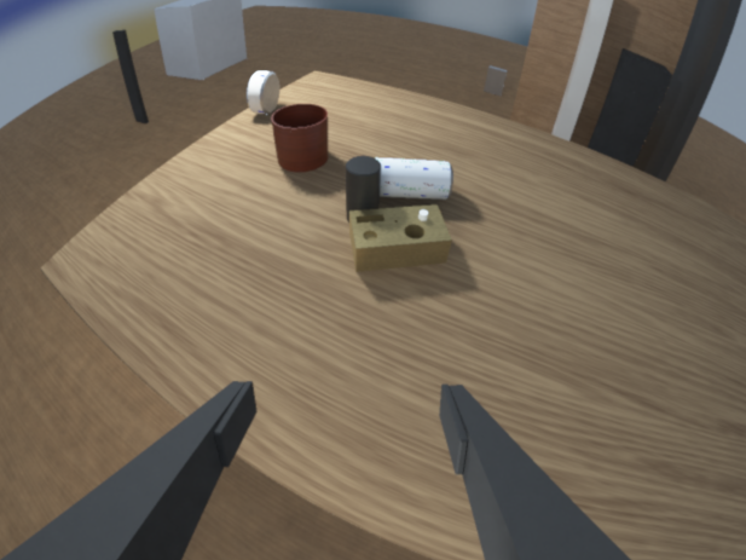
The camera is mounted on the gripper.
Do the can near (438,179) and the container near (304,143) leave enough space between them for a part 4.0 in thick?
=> no
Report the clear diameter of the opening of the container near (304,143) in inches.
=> 3.2
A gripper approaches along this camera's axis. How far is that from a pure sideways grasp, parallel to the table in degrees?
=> 51
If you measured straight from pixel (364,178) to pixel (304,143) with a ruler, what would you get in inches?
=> 6.0
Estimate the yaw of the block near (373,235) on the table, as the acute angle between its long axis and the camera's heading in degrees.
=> 78
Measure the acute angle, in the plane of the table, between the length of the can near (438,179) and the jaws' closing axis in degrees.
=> 0
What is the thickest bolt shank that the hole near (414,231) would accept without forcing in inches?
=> 0.9
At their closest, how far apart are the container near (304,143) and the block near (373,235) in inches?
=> 6.0
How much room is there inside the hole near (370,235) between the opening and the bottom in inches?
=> 0.2
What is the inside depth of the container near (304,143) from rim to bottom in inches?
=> 2.7
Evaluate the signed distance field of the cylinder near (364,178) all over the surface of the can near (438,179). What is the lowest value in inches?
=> 0.3
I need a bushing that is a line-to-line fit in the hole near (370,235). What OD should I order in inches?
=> 0.6
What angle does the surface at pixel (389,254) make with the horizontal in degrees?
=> 90
